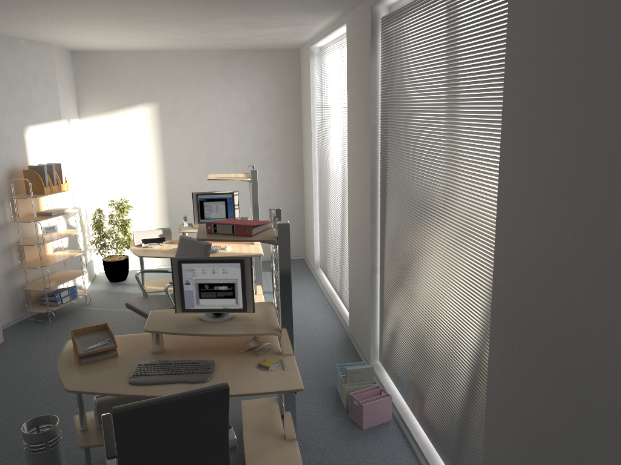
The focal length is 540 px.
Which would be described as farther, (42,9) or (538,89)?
(42,9)

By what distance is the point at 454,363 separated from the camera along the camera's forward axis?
3.02 m

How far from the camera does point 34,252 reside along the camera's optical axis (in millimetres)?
5990

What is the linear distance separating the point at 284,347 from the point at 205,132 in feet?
15.8

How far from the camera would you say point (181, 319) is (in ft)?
11.5

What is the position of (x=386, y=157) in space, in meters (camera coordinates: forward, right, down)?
(4.04, 0.57, -0.57)

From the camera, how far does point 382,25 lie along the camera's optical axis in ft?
12.9

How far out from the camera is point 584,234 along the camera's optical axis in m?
1.75

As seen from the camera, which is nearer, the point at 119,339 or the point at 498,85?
the point at 498,85

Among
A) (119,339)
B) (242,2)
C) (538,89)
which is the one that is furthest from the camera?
(242,2)

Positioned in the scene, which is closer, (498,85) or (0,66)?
(498,85)

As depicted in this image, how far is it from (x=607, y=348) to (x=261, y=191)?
6377 millimetres

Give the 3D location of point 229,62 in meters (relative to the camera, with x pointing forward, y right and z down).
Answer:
(7.30, -1.10, -2.31)

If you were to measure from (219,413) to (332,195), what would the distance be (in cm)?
406

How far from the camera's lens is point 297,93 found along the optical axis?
7.54 meters

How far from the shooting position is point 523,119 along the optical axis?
81.4 inches

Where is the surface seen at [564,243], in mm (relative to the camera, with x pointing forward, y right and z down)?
(1860, 878, 39)

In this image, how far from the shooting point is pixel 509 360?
7.48 ft

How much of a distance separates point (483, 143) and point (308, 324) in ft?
11.4

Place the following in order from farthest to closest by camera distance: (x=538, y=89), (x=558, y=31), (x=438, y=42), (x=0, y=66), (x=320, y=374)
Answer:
(x=0, y=66), (x=320, y=374), (x=438, y=42), (x=538, y=89), (x=558, y=31)

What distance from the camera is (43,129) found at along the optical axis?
6120 millimetres

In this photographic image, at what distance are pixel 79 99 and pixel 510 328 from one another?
21.6 feet

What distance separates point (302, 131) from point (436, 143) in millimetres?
4754
